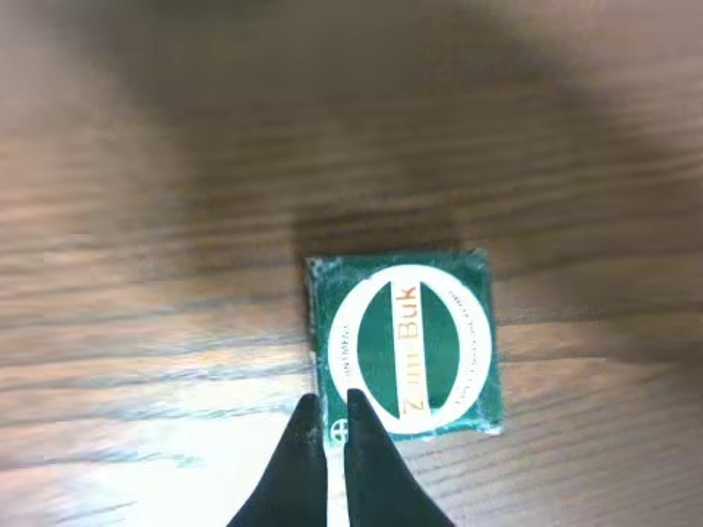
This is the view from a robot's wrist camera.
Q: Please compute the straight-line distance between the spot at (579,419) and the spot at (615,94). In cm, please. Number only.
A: 13.8
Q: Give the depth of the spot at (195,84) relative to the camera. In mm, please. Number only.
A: 174
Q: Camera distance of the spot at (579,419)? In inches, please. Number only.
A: 7.8
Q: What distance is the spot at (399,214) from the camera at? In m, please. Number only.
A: 0.188
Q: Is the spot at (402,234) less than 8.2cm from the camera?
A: no
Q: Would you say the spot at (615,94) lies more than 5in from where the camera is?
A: yes
